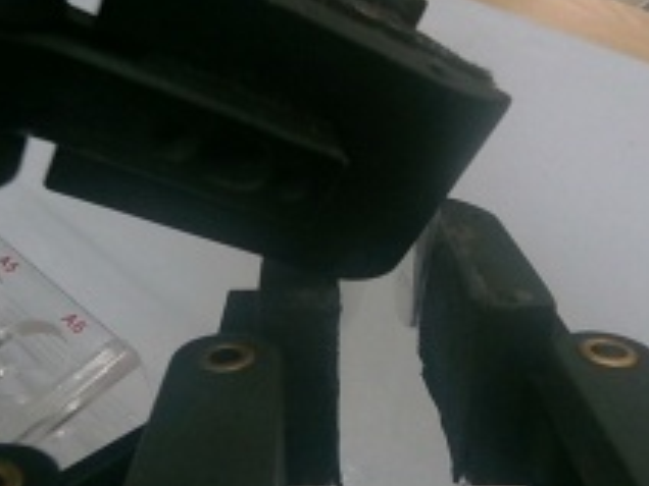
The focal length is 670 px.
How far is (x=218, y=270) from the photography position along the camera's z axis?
9.45 inches

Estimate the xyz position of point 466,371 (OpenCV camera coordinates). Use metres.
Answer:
(0.017, 0.016, 0.080)

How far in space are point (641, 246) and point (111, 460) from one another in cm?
23.2

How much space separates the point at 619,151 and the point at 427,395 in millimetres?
158

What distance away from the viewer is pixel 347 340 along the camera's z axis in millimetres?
219

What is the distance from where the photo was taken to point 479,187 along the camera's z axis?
10.75 inches

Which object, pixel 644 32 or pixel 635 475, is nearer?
pixel 635 475

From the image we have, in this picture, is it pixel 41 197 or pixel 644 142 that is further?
pixel 644 142

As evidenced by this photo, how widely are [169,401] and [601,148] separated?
0.27 meters

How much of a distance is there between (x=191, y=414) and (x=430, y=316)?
0.04 meters

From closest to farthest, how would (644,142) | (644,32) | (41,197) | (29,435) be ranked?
(29,435)
(41,197)
(644,142)
(644,32)

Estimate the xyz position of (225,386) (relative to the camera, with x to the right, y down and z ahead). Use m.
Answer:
(-0.010, 0.015, 0.068)

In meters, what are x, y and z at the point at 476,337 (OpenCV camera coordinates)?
(0.018, 0.011, 0.077)

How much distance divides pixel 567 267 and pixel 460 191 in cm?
5.3

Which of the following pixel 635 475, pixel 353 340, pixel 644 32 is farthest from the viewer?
pixel 644 32

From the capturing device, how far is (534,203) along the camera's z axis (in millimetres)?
267

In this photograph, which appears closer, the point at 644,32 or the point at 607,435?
the point at 607,435

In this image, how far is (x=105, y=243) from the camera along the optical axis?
0.25m

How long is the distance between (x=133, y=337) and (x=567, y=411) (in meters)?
0.17

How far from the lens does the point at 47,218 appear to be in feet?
0.84

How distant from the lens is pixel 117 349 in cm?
13.0

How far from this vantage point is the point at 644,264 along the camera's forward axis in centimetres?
24.4

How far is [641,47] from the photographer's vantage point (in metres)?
0.40
